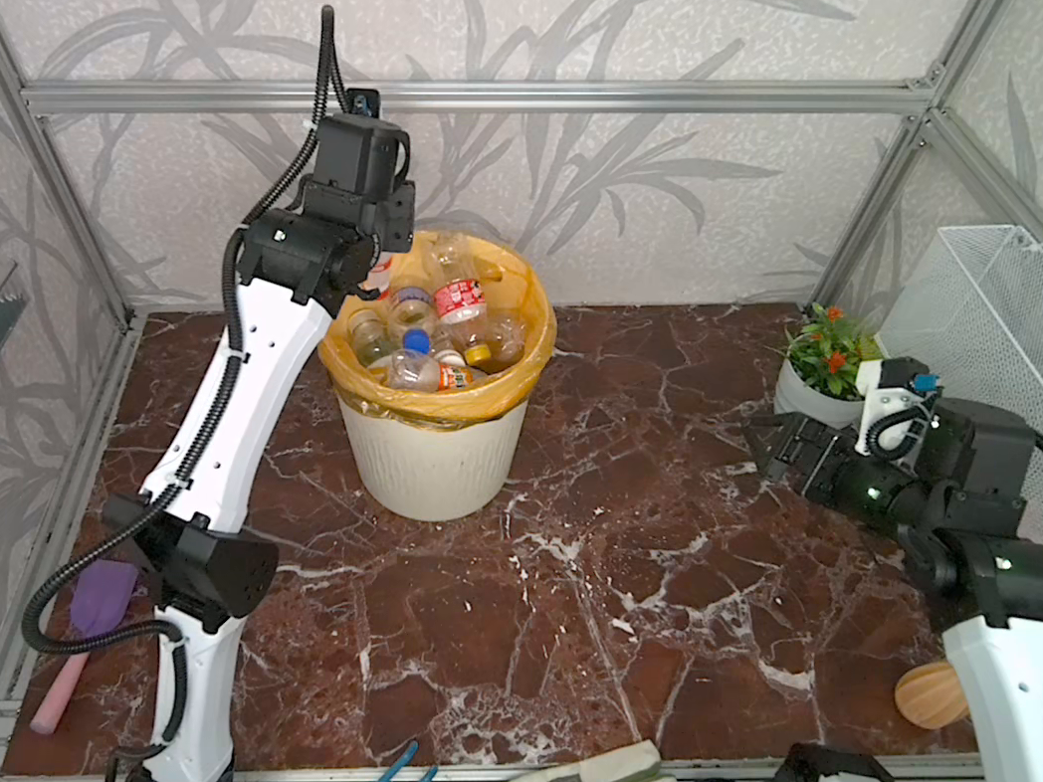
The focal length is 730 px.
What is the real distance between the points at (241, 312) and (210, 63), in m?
0.565
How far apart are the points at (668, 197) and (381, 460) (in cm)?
60.9
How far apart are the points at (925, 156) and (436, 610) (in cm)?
90.3
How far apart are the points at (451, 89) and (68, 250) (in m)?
0.630
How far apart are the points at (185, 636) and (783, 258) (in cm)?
106.2
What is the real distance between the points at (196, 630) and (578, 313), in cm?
84.0
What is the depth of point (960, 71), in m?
0.920
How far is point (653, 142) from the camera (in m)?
1.045
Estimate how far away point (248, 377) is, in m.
0.522
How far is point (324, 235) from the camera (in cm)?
54.2
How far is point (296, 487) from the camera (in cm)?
101.9
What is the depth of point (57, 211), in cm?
107.0
